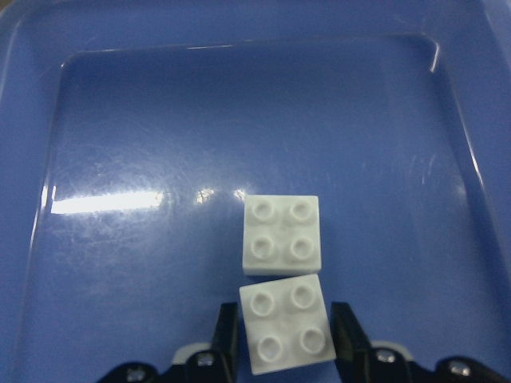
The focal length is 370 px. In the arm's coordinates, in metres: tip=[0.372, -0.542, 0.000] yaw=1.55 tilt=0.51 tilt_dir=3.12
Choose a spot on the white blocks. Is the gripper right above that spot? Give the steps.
White blocks: pixel (283, 249)
Where the gripper would land: (285, 327)
Gap right in the picture ~ -0.001 m
Gap up in the picture ~ 0.028 m
Picture right, in the arm's axes = (cos(yaw), sin(yaw)) = (cos(1.55), sin(1.55)) = (0.021, 1.000)
Picture up, in the arm's axes = (-sin(yaw), cos(yaw)) = (-1.000, 0.021)
Move = gap right * picture right + gap up * picture up = -0.001 * (0.021, 1.000) + 0.028 * (-1.000, 0.021) = (-0.028, 0.000) m
Goal = tip + move = (0.372, -0.542) + (-0.028, 0.000) = (0.344, -0.542) m
Length of the move = sqrt((-0.028)**2 + 0.000**2) = 0.028 m
Lined up (within 0.02 m)? 0.028 >= 0.02, so no
